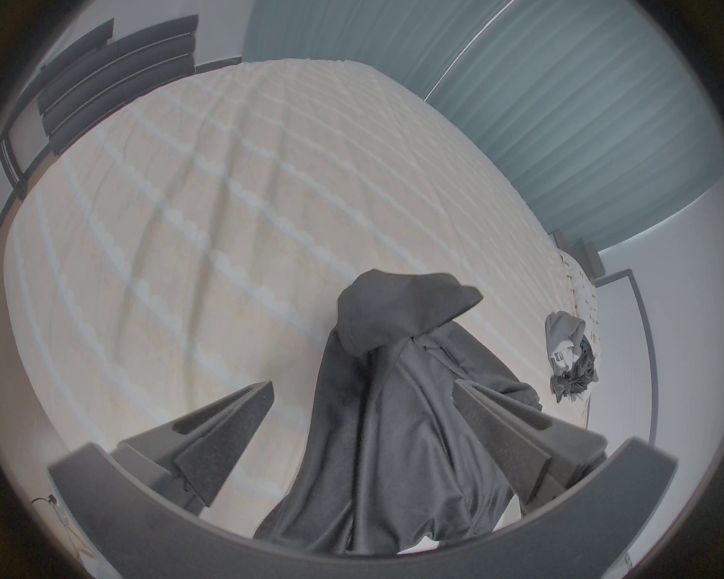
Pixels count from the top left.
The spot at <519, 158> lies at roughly 877 mm from the camera.
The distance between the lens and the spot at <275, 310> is 172 mm.
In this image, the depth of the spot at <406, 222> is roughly 285 mm.
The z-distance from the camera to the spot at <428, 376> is 209 mm.
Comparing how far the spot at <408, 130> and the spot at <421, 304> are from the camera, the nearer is the spot at <421, 304>.
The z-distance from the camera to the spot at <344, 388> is 169 mm.
